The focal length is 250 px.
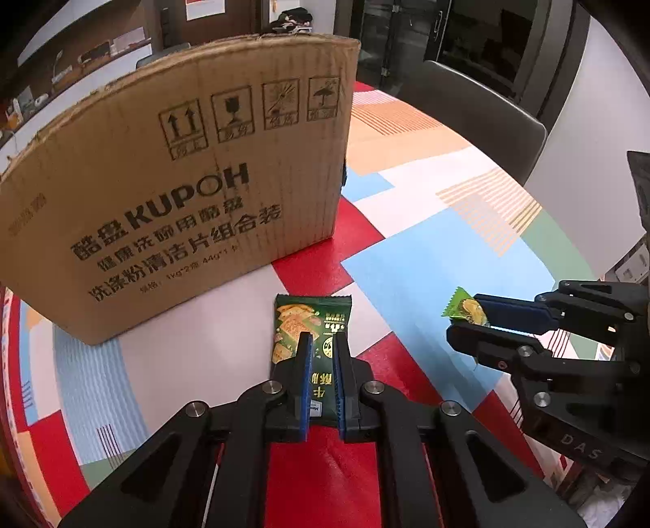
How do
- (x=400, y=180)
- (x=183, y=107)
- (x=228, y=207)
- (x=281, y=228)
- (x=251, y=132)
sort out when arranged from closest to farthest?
(x=183, y=107), (x=251, y=132), (x=228, y=207), (x=281, y=228), (x=400, y=180)

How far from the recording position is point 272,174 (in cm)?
11.9

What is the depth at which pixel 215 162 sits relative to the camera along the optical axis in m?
0.096

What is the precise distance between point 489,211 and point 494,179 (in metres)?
0.097

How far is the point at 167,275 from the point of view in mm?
133

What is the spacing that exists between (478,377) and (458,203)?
0.630 ft

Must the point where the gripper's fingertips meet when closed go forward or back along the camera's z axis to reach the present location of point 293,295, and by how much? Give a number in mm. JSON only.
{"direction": "forward", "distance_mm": 41}

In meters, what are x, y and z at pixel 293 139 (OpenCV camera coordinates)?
(-0.014, -0.066, 0.108)

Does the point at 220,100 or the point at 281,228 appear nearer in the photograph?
the point at 220,100

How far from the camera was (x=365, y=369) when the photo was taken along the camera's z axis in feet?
0.318

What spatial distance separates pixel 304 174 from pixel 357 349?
115mm

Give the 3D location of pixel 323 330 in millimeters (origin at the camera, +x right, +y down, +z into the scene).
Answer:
(1, 34, 156)

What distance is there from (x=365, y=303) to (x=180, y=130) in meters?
0.156

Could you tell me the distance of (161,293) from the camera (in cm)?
14.2

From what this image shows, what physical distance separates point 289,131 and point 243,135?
2.3 centimetres

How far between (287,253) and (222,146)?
0.105 metres

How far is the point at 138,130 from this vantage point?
0.207 ft

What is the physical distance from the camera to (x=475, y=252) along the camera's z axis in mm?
212

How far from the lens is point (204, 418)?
62 mm

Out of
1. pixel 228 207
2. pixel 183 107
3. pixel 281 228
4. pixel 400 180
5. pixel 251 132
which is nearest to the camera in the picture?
pixel 183 107

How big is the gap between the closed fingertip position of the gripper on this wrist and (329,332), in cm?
2.5

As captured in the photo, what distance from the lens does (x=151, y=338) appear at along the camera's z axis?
0.152 m

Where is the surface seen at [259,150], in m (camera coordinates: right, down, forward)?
(-0.029, -0.058, 0.104)

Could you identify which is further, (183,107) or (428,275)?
(428,275)

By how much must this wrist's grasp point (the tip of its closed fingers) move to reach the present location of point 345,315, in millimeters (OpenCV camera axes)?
(15, -9, 32)

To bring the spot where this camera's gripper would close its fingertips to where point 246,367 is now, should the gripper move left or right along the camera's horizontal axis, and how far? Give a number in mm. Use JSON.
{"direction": "left", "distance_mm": 49}
